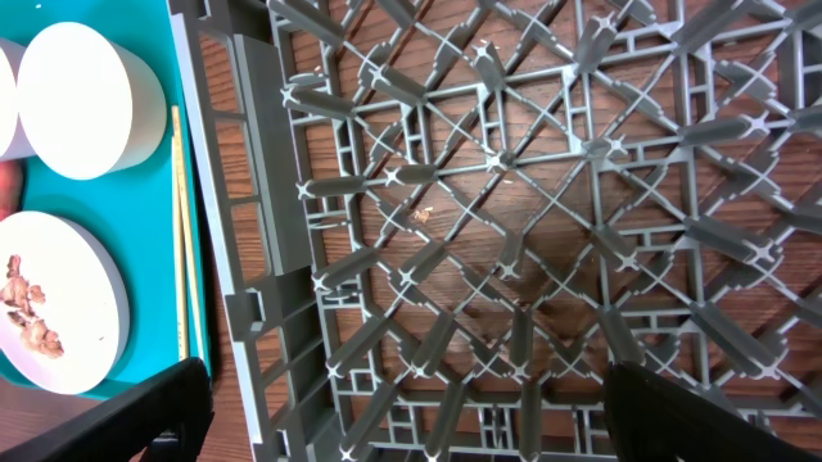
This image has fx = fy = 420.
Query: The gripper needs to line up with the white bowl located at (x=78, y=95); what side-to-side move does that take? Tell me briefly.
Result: Best guess: 10 inches to the left.
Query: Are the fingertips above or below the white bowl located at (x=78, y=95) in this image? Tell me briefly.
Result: The fingertips appear below the white bowl located at (x=78, y=95) in the image.
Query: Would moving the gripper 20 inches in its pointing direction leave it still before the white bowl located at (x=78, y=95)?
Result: no
